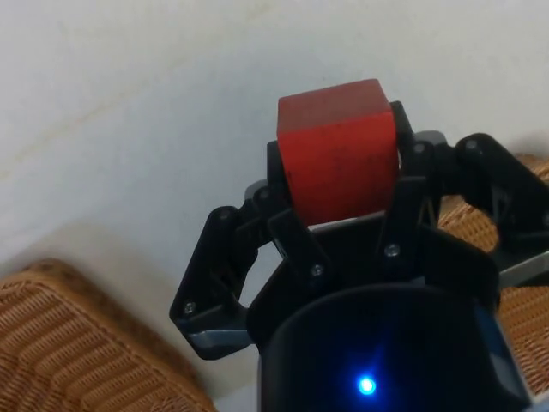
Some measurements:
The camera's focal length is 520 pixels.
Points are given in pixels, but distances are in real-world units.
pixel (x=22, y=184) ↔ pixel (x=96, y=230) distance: 7.9 cm
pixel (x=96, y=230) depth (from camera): 52.0 cm
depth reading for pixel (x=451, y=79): 45.2 cm
